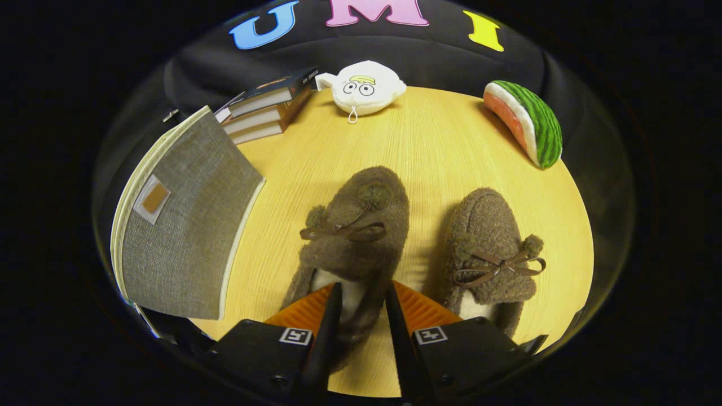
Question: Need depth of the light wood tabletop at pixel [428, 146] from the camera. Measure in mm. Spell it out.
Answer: Two hundred seventy-eight millimetres.

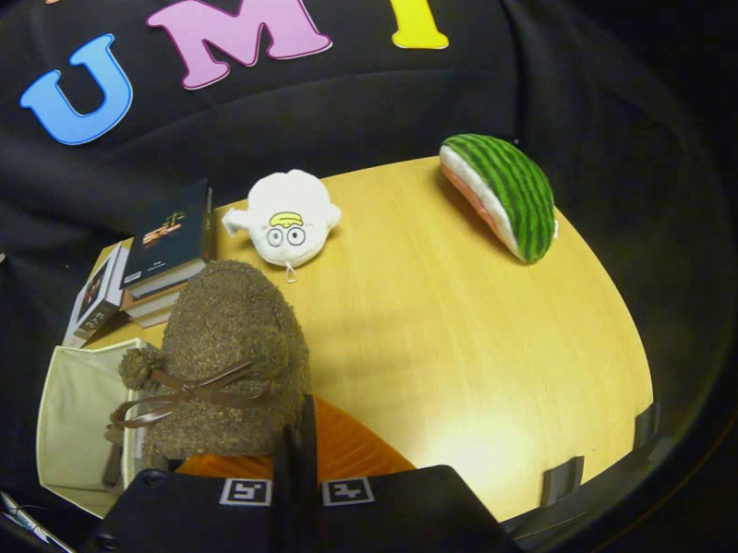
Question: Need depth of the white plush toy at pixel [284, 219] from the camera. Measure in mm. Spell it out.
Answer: Four hundred fifty-two millimetres.

